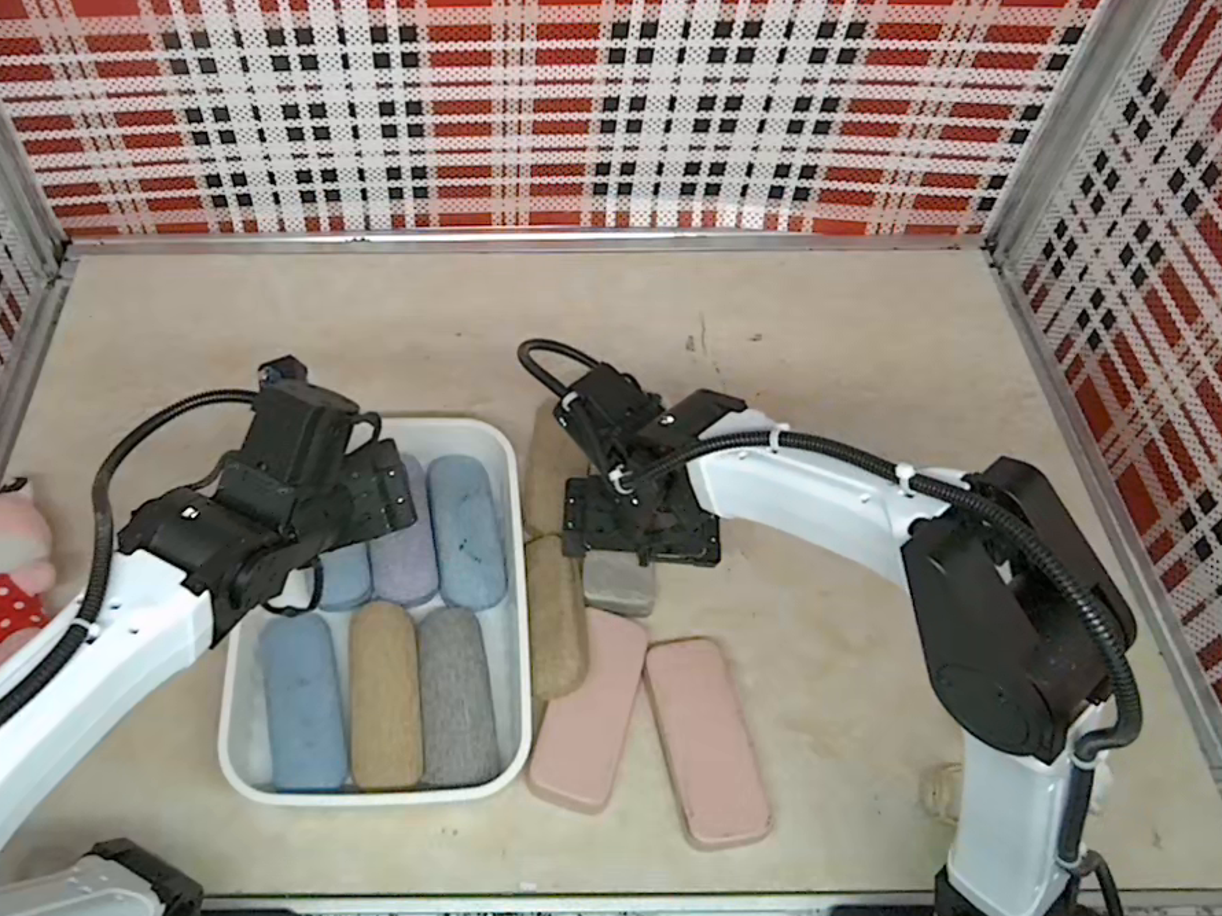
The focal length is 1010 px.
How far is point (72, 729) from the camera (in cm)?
47.8
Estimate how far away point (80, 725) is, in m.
0.483
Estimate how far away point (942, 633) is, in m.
0.515
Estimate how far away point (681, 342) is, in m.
1.134
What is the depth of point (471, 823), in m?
0.820
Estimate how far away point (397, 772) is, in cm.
81.3
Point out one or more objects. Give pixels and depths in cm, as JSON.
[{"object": "purple fabric glasses case", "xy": [404, 570], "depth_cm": 92.2}, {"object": "blue case tilted", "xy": [343, 577], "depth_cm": 91.8}, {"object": "grey fabric glasses case", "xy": [459, 747], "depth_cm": 81.8}, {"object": "blue case", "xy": [301, 690], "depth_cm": 85.5}, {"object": "tan case", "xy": [385, 698], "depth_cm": 84.4}, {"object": "white plastic storage tray", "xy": [505, 444], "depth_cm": 96.6}]
